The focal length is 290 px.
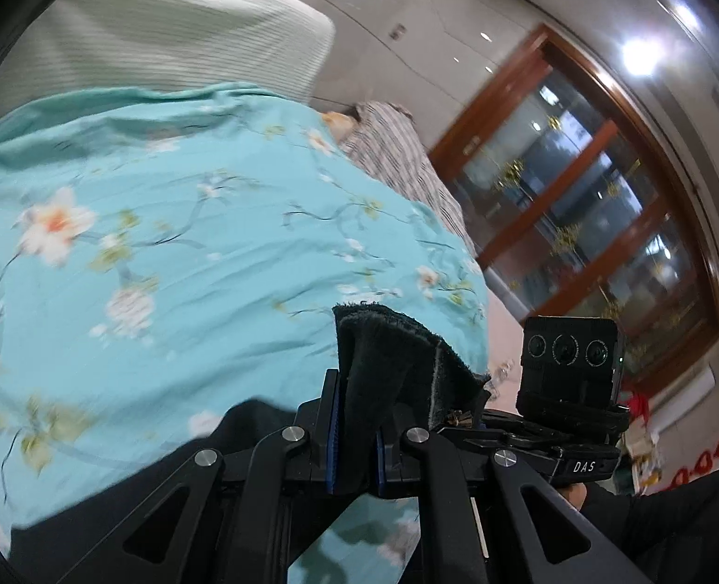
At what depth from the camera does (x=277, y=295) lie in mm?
283

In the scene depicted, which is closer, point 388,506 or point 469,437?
point 469,437

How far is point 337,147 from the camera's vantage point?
65.9cm

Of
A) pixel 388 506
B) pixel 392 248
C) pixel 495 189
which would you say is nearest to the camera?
pixel 388 506

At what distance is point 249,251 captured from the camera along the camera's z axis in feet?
0.976

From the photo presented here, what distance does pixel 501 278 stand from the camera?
7.424 ft

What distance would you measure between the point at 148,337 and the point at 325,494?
20.9cm

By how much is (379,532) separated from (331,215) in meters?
0.408

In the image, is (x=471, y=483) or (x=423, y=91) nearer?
(x=471, y=483)

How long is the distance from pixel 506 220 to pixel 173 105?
7.314 feet

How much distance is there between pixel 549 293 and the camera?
81.29 inches

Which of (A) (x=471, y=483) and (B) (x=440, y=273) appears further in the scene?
(B) (x=440, y=273)

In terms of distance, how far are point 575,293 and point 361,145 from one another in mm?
1995

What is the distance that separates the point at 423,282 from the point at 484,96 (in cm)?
169.8

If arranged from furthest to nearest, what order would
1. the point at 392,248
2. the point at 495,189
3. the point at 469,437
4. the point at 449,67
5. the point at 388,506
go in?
the point at 495,189 > the point at 449,67 > the point at 392,248 > the point at 388,506 > the point at 469,437

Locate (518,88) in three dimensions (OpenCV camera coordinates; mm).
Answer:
(1033, -1333, 1292)

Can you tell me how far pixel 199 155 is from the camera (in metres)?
0.341

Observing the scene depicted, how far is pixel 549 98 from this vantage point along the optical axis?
1.316 meters

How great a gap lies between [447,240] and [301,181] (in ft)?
0.987

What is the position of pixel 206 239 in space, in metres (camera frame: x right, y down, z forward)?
(-0.163, -0.058, 0.273)

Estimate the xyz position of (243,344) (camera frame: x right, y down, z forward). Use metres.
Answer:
(-0.100, 0.045, 0.230)

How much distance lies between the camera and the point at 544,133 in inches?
58.04

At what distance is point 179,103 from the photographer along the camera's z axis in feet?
1.083
